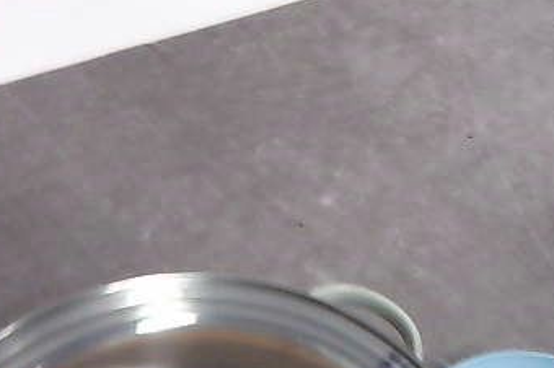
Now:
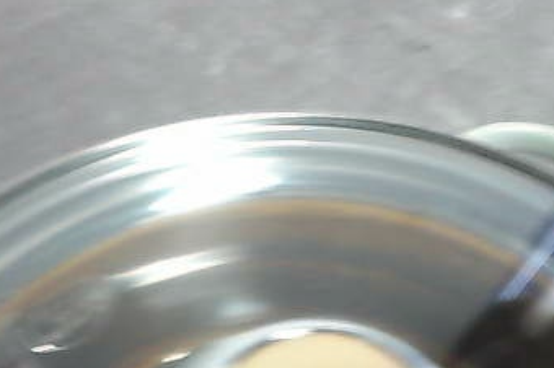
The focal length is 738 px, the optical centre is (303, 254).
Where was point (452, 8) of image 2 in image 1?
[321, 197]
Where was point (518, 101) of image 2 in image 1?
[368, 266]
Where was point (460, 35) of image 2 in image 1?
[327, 216]
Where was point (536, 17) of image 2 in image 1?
[382, 206]
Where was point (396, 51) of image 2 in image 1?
[281, 227]
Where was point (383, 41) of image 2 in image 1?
[272, 219]
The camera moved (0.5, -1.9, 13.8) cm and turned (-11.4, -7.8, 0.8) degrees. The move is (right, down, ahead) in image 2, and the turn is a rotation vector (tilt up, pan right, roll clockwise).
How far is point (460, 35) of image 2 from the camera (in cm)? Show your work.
In image 1: (327, 216)
Lens distortion: small
With the camera's turn undone = (327, 216) rotated by (11.4, 7.8, -0.8) degrees = (430, 62)
Shift in x = 430 − 460 = -30 px
Pixels from centre = 430 − 303 = 127 px
Depth = (focal length × move right − pixels from centre × move ahead) / shift = (738 × 0.5 − 127 × 13.8) / (-30) = (369 − 1752.6) / (-30) = -1383.6 / (-30) = 46.1 cm
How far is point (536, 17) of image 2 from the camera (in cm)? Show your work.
In image 1: (382, 206)
Lens distortion: small
With the camera's turn undone = (382, 206) rotated by (11.4, 7.8, -0.8) degrees = (489, 49)
Shift in x = 489 − 536 = -47 px
Pixels from centre = 489 − 303 = 186 px
Depth = (focal length × move right − pixels from centre × move ahead) / shift = (738 × 0.5 − 186 × 13.8) / (-47) = (369 − 2566.8) / (-47) = -2197.8 / (-47) = 46.8 cm
